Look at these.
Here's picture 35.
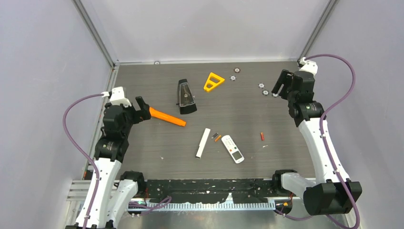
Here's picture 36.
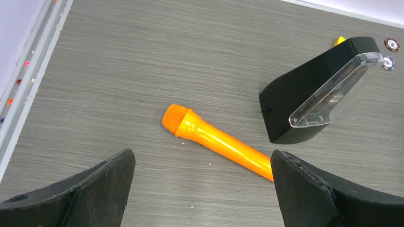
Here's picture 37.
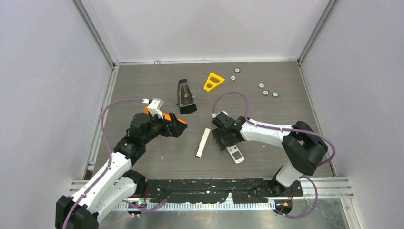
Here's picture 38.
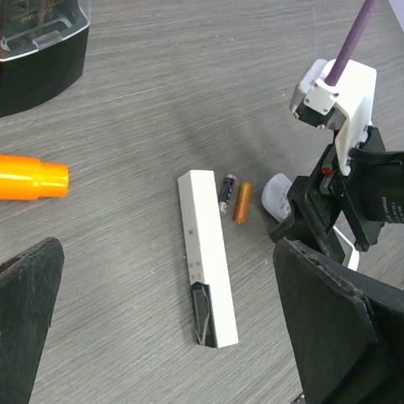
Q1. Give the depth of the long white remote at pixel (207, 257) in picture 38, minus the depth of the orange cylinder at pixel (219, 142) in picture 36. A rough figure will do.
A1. -2 inches.

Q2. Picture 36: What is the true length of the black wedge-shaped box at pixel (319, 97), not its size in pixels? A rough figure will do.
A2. 8 inches.

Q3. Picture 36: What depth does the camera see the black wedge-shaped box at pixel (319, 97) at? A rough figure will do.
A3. 12 inches.

